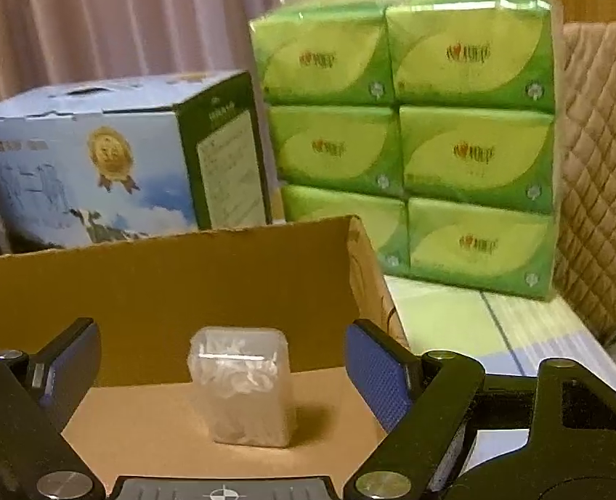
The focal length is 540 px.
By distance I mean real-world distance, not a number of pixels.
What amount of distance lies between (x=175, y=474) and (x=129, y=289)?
12.9cm

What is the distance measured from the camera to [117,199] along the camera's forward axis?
426mm

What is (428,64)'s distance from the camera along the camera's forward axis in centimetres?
39.3

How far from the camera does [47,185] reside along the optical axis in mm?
450

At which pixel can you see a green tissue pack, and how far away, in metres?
[407, 133], 0.431 metres

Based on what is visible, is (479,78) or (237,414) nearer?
(237,414)

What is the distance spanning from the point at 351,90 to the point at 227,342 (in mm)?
235

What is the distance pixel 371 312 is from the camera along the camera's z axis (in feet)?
0.975

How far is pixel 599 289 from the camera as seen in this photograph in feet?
2.142

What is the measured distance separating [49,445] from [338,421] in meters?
0.316

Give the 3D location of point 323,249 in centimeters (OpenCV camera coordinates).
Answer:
(1.0, 0.0, 35.3)

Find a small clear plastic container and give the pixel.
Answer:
(243,383)

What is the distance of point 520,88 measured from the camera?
0.367m

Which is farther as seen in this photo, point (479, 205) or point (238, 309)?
point (479, 205)

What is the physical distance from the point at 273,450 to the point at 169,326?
4.49 inches

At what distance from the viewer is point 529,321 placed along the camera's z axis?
42.7cm

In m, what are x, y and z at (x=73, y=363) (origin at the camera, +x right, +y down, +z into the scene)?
(-0.049, 0.025, 0.107)

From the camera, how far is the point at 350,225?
344 mm

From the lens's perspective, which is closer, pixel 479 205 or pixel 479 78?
pixel 479 78
